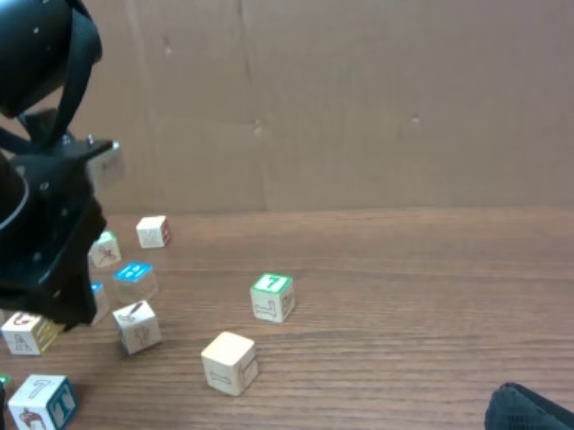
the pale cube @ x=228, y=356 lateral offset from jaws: left 2 centimetres
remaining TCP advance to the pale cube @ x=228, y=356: 20 centimetres
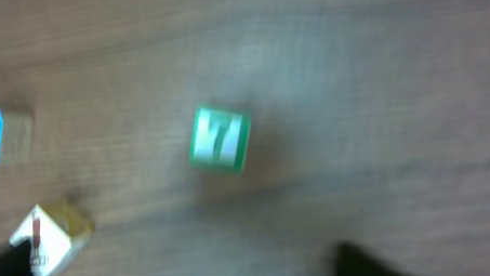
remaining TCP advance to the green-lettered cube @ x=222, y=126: 9 centimetres
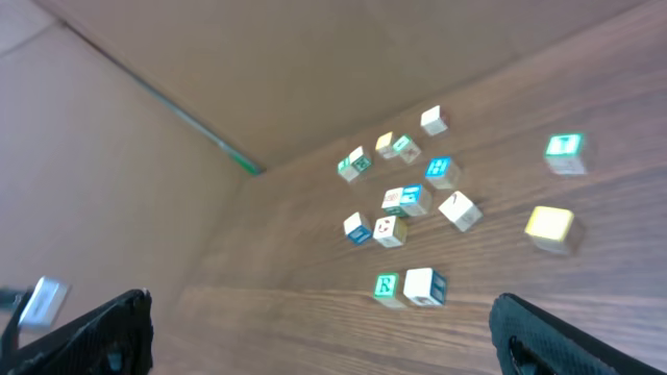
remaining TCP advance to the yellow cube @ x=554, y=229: 18 centimetres
